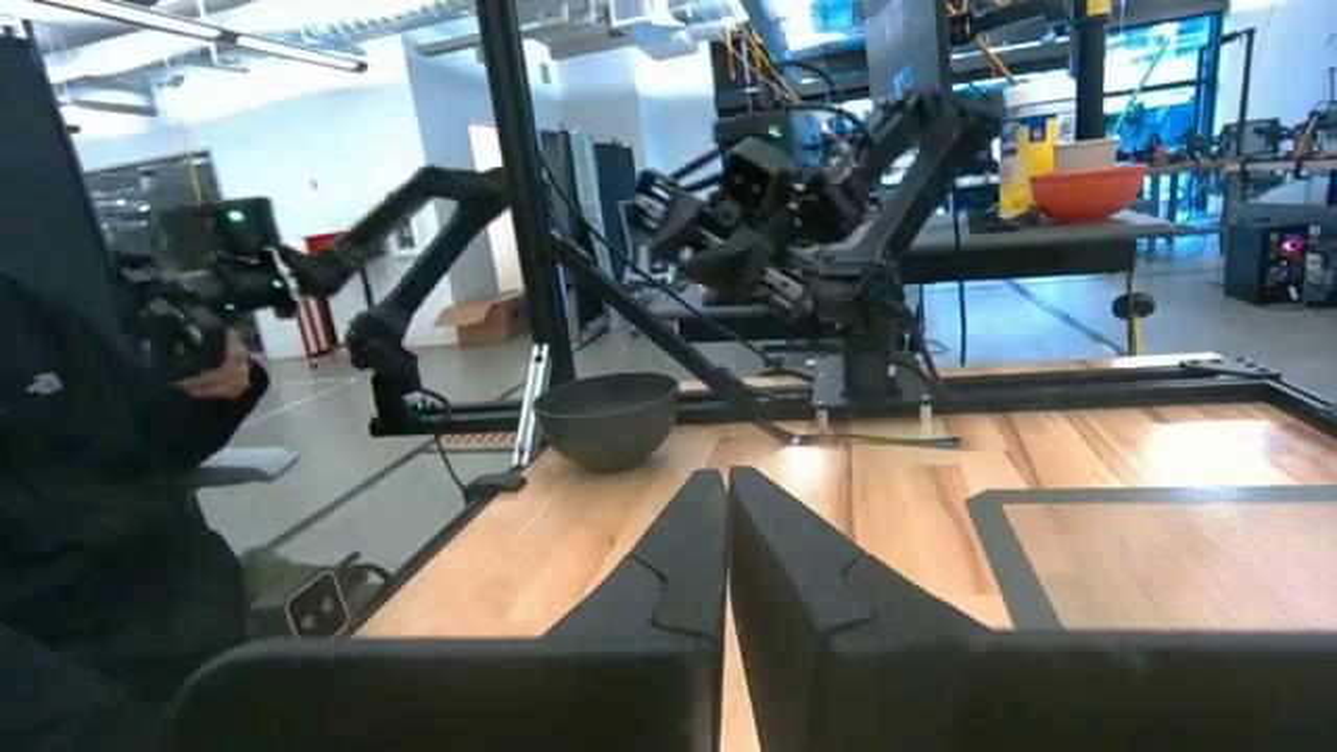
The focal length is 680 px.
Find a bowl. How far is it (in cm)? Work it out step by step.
Position in the image: (606, 418)
Endpoints: (545, 434), (676, 412)
Apparent span = √((676 - 545)² + (434 - 412)²) = 133 px
True span ≈ 13.0 cm
Depth = focal length × true span / apparent span = 680 × 13.0 / 133 = 66.5 cm
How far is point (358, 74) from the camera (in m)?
4.795
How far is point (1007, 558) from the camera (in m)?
0.449
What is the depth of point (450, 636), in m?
0.446
